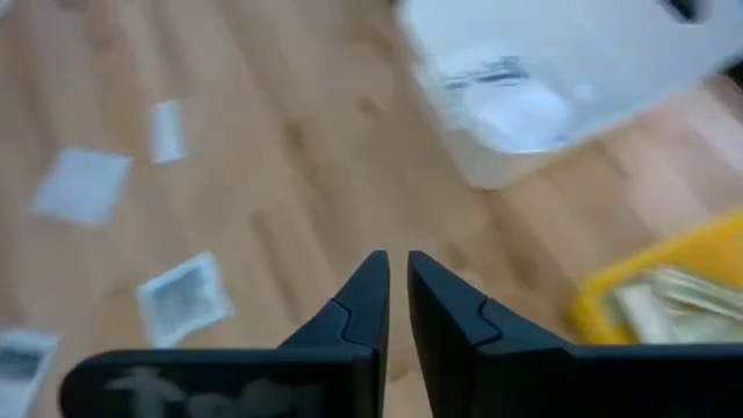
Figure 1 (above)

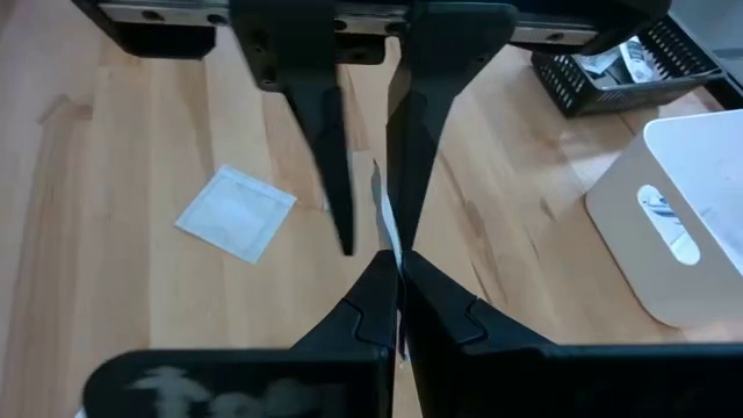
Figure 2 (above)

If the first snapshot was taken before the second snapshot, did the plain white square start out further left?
yes
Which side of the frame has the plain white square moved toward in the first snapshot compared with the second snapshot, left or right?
left
